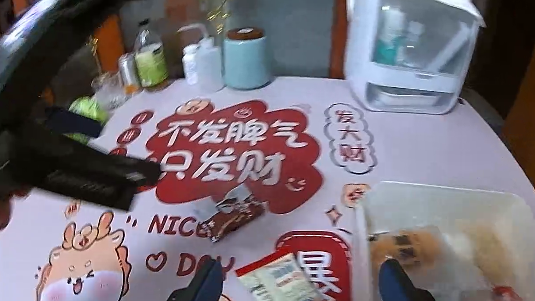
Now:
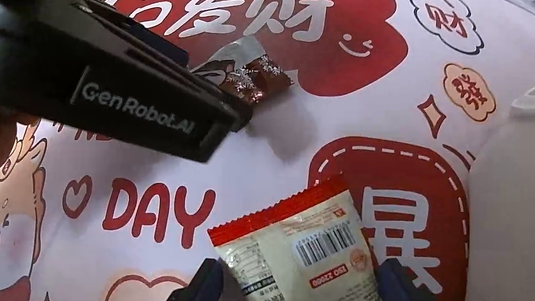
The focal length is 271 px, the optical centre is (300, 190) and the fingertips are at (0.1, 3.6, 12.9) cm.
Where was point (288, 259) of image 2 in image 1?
[268, 277]
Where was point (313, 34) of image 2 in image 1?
[274, 180]
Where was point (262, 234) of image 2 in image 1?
[257, 270]
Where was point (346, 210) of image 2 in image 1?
[291, 260]
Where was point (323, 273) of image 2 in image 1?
[282, 281]
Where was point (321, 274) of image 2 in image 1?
[282, 281]
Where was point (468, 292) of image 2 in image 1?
[352, 289]
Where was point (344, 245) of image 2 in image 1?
[290, 271]
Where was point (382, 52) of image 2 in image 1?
[309, 185]
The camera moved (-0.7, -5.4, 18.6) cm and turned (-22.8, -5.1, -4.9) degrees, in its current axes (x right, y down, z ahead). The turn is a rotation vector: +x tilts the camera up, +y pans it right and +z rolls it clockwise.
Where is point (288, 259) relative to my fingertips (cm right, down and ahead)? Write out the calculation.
In image 1: (268, 277)
Lens distortion: too large to triangulate
Estimated depth ≈ 11.3 cm
Right of the camera = (x − centre x) × depth / focal length = (288 − 300) × 11.3 / 271 = -0.5 cm
Down from the camera = (y − centre y) × depth / focal length = (259 − 190) × 11.3 / 271 = 2.9 cm
From the fingertips = (right, down, depth) − fingertips = (-0.5, 2.9, 11.3) − (0.1, 3.6, 12.9) = (-0.6, -0.7, -1.6) cm
Between the fingers? maybe
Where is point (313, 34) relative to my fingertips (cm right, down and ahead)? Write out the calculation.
In image 1: (274, 180)
Lens distortion: too large to triangulate
Estimated depth ≈ 18.1 cm
Right of the camera ≈ 1.0 cm
Down from the camera ≈ -11.8 cm
From the fingertips = (right, down, depth) − fingertips = (1.0, -11.8, 18.1) − (0.1, 3.6, 12.9) = (0.9, -15.4, 5.2) cm
Between the fingers? no
